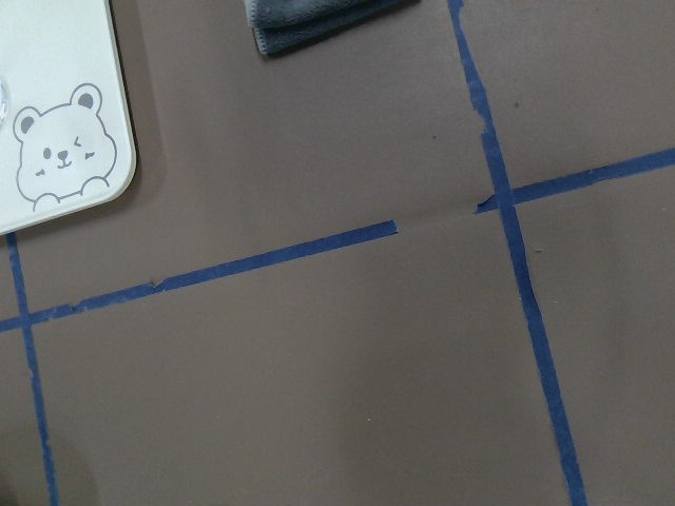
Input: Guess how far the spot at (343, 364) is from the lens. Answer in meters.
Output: ~0.340 meters
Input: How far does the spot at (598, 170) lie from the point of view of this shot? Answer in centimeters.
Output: ~30.1 centimeters
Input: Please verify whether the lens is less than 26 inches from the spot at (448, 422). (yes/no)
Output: Yes
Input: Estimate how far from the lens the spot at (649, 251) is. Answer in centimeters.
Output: ~29.3 centimeters
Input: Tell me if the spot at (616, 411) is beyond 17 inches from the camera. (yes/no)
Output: No
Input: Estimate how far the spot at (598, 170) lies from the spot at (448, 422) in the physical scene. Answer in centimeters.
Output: ~18.6 centimeters
